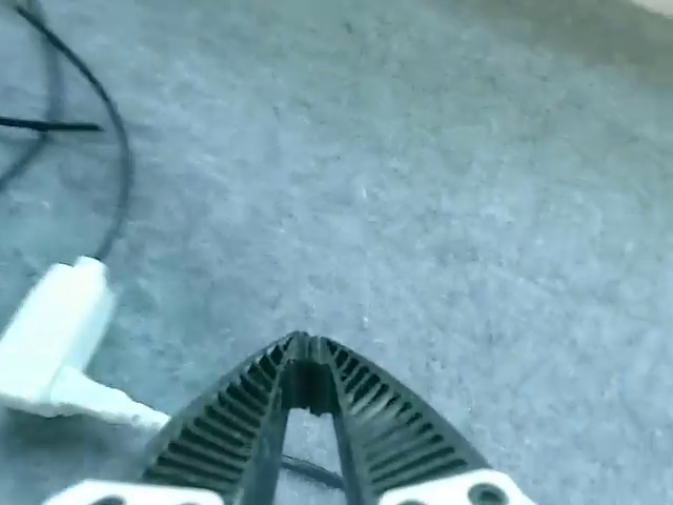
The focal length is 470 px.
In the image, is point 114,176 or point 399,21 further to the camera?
point 399,21

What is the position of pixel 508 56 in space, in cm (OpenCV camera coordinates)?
(11.7, -14.4, 34.8)

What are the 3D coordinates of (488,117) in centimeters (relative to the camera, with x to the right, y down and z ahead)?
(9.5, -9.1, 32.1)

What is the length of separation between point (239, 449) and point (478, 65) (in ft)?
1.06

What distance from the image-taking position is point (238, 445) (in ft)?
0.29

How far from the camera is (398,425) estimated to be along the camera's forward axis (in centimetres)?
9.2

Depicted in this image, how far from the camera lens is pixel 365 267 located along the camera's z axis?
0.847ft

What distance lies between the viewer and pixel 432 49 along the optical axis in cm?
33.1

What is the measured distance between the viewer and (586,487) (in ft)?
0.80

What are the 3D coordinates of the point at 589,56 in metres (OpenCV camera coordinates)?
(0.189, -0.154, 0.373)

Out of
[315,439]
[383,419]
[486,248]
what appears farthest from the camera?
[486,248]

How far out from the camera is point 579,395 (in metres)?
0.26

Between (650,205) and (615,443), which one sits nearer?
(615,443)

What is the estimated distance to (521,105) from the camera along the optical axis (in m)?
0.33

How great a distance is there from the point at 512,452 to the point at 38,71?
0.32 metres

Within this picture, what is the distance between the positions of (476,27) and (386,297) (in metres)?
0.23

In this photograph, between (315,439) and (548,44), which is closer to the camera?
(315,439)

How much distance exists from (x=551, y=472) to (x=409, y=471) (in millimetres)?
200

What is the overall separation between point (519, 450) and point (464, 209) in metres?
0.14

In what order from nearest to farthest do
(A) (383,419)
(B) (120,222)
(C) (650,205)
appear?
(A) (383,419)
(B) (120,222)
(C) (650,205)

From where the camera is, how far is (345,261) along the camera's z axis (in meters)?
0.26

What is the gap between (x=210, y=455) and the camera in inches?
3.31

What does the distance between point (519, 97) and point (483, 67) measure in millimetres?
33
